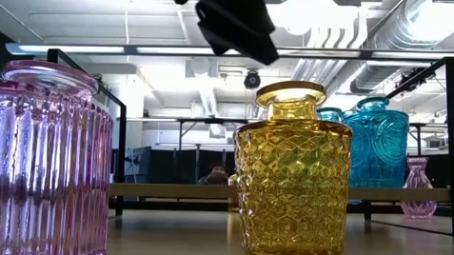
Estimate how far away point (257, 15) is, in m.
0.190
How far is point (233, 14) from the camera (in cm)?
19.1
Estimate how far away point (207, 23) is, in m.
0.247
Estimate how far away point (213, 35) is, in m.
0.251
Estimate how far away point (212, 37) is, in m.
0.257
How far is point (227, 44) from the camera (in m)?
0.247
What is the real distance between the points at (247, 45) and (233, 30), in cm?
1.9
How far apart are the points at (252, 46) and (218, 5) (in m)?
0.045
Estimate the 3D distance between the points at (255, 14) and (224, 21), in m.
0.061
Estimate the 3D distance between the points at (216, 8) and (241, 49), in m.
0.045
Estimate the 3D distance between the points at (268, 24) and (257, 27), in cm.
0.7
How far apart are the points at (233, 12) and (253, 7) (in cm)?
1.3
